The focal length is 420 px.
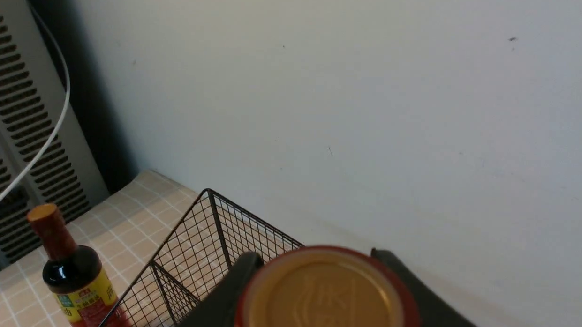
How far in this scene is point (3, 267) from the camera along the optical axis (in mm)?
904

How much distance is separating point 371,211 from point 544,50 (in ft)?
0.963

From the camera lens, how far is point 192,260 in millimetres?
765

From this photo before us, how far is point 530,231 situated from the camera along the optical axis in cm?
40.5

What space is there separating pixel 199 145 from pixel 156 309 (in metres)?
0.303

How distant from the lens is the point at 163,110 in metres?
0.847

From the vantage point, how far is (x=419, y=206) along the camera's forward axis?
49.2 cm

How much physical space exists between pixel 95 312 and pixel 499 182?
1.631ft

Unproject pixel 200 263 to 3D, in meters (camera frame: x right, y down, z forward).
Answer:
(-0.159, 0.178, 0.753)

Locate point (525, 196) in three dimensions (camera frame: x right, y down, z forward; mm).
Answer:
(216, 30, 388)

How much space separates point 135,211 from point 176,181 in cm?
11.9

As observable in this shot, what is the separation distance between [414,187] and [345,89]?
5.36 inches

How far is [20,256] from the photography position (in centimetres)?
92.9

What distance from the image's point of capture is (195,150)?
33.06 inches

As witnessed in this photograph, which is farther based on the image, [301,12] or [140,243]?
[140,243]

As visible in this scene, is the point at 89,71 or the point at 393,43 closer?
the point at 393,43

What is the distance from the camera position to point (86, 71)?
1049 mm

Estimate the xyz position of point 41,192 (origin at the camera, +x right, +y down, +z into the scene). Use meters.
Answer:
(-0.543, 0.063, 0.946)

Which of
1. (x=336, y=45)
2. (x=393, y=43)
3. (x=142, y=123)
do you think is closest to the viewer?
(x=393, y=43)

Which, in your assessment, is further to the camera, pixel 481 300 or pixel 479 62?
pixel 481 300

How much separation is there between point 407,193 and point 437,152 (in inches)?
3.01

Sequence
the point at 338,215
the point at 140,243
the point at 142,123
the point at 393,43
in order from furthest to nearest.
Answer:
the point at 142,123
the point at 140,243
the point at 338,215
the point at 393,43

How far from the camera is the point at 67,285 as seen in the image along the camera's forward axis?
0.517 m
